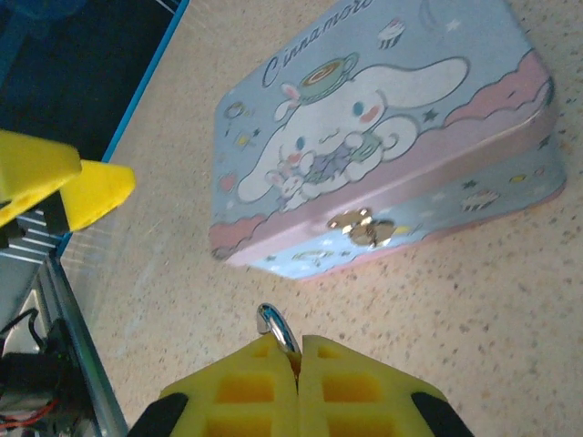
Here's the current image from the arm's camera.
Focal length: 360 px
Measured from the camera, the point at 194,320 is 31.7 cm away.
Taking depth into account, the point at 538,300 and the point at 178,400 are 16.3 cm apart.
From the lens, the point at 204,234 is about 35.1 cm away.
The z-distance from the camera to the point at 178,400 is 6.2 cm.
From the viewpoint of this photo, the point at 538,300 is 15.9 cm away.
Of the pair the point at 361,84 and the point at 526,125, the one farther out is the point at 361,84.
